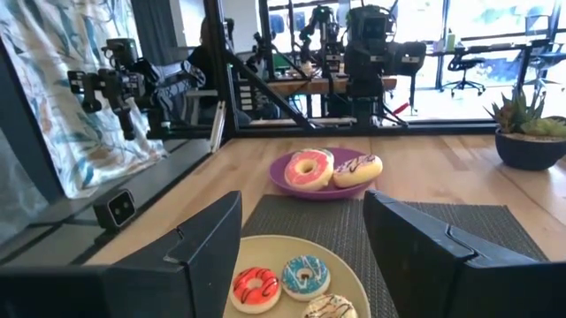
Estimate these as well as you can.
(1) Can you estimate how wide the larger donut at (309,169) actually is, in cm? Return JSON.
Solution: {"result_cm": 8.1}
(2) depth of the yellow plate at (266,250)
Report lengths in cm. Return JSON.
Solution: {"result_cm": 33.4}
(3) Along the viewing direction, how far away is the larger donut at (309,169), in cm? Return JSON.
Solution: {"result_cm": 49.6}
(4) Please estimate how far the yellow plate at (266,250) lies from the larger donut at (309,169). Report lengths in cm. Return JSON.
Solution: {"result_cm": 19.7}
